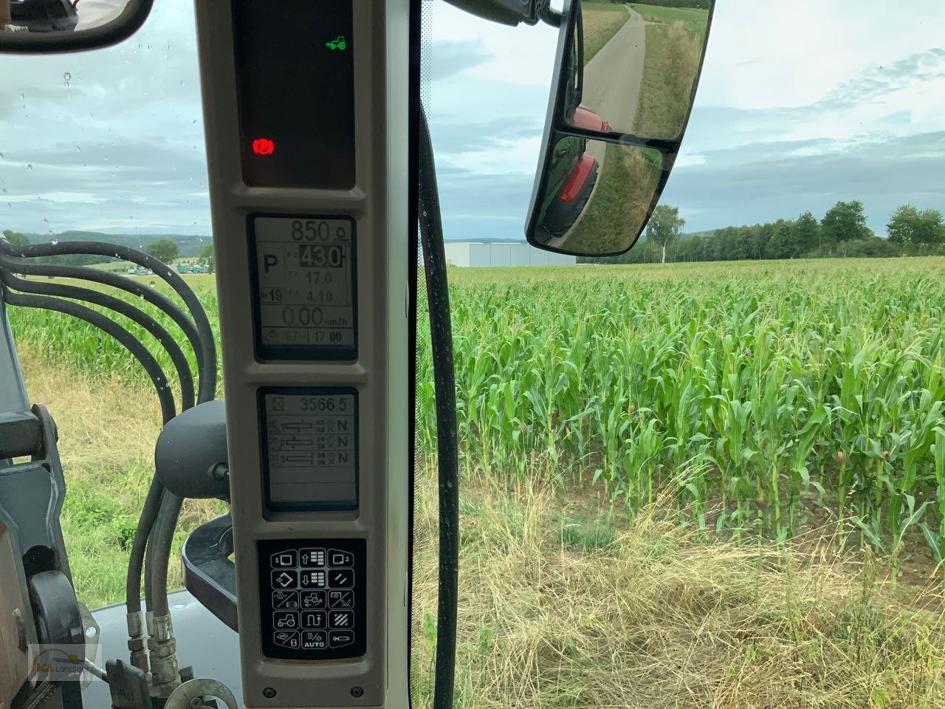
Measure how far the button control panel at pixel (x=313, y=597) and the digital display screen at pixel (x=304, y=286) are from each other. A rough figure will do. Don't use digits. Two hundred ten millimetres.
The digital display screen at pixel (x=304, y=286) width? A rough figure will do. Don't use digits. Sixty-two millimetres.
So how long's the digital display screen at pixel (x=304, y=286)? A rough figure will do. Don't use digits. Ninety millimetres.
